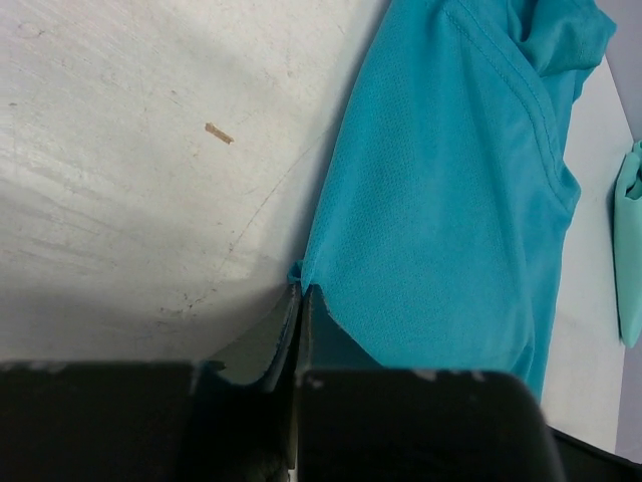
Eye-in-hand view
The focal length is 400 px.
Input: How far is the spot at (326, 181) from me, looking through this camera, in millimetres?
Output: 157 millimetres
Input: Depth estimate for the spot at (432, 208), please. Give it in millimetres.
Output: 193 millimetres
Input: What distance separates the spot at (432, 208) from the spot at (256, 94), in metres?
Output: 0.101 metres
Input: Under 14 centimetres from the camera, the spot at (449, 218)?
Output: no
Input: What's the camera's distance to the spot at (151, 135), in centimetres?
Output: 11.4 centimetres
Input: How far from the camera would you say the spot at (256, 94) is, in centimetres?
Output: 13.8 centimetres
